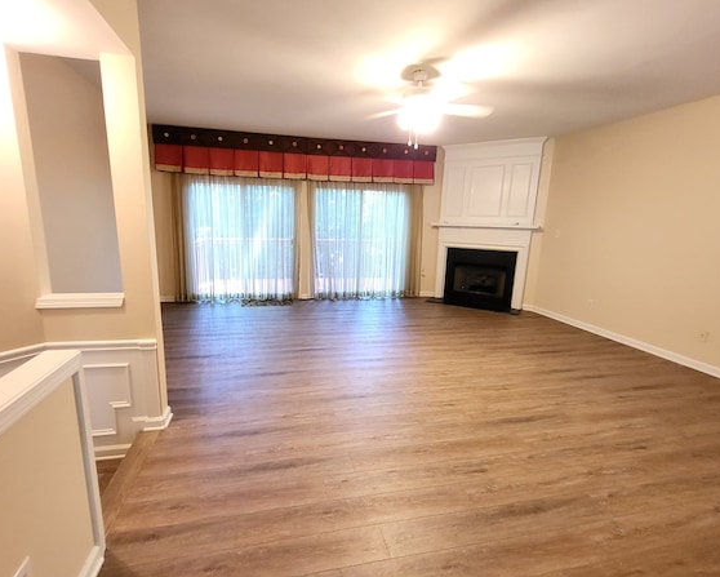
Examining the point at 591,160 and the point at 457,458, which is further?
the point at 591,160

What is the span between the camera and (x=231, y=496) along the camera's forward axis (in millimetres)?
1664

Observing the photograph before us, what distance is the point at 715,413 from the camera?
8.74ft

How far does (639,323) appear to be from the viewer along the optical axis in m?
3.92

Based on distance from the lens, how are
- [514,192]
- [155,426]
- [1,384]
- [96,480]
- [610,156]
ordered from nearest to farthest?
[1,384]
[96,480]
[155,426]
[610,156]
[514,192]

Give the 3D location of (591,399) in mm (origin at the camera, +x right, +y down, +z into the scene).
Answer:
(1814, 878, 2780)

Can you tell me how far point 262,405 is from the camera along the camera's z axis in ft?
8.07

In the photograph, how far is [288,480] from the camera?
1787 mm

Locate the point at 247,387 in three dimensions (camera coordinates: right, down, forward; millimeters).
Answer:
(-922, 805, 2699)

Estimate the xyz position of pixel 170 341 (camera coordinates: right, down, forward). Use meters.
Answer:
(-2.05, 0.57, 3.56)

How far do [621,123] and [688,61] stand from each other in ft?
5.40

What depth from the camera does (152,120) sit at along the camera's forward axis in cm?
427

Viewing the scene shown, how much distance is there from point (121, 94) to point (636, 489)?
3445 millimetres

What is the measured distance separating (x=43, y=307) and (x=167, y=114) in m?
3.07

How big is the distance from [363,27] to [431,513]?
8.97ft

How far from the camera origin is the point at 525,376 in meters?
3.14

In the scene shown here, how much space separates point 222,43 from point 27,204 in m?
1.59

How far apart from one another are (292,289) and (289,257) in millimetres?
526

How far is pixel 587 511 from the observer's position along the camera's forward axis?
1721mm

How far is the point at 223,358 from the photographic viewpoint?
3227mm

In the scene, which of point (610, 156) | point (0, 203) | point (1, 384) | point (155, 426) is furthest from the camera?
point (610, 156)

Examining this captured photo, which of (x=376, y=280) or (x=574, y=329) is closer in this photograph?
(x=574, y=329)

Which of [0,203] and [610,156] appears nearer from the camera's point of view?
[0,203]
